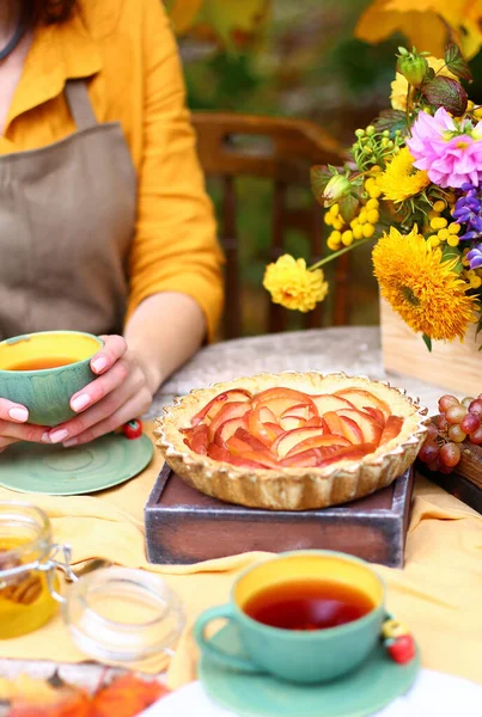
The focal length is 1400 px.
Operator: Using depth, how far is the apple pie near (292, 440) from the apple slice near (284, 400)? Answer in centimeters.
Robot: about 8.6 centimeters
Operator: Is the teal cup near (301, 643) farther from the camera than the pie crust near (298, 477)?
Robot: no
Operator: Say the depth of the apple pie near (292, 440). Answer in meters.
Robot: about 1.180 meters
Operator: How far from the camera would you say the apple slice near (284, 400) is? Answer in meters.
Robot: about 1.260 meters
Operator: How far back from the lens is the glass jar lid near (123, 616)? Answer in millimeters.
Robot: about 1070 millimeters
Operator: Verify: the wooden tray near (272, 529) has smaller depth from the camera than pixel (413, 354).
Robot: yes
